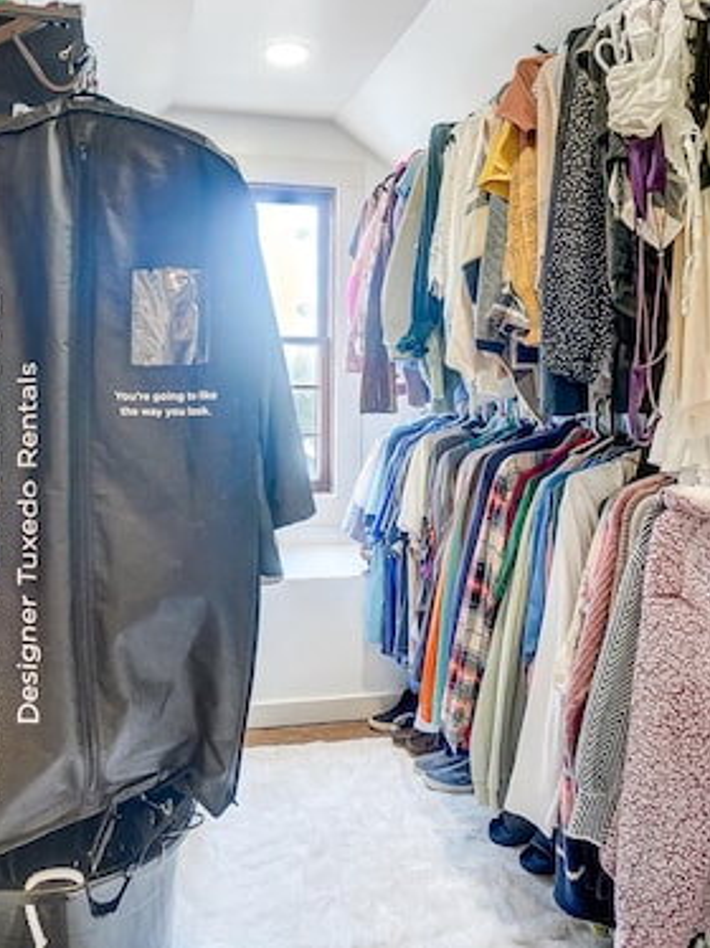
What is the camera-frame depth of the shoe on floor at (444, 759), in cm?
234.1
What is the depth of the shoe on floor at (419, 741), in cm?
249.0
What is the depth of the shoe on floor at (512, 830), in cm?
195.9
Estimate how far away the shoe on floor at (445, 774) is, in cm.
222.7
